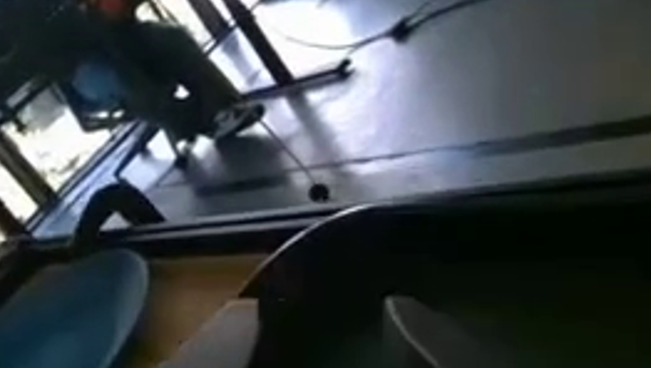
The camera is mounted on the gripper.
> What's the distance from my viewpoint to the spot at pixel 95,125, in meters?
3.76 meters
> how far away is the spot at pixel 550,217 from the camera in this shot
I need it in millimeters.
371 millimeters
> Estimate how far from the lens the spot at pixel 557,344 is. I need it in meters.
0.34 meters
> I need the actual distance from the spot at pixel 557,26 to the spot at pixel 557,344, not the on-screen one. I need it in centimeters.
247 centimeters
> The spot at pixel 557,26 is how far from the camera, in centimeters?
266 centimeters
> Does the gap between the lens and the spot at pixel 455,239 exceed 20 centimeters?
yes
